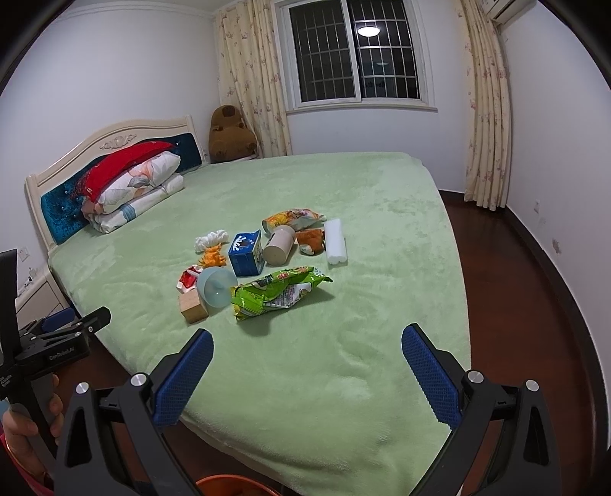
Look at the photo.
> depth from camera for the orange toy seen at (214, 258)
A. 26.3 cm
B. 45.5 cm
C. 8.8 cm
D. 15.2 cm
B. 45.5 cm
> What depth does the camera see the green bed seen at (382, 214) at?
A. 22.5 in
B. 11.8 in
A. 22.5 in
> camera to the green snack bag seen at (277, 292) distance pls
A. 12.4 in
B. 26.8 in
A. 12.4 in
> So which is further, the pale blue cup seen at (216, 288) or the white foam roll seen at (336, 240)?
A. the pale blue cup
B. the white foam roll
B. the white foam roll
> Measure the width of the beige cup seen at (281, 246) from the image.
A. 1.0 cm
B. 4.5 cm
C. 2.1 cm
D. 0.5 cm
B. 4.5 cm
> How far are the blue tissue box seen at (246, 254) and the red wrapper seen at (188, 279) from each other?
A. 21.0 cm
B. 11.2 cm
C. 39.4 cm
B. 11.2 cm
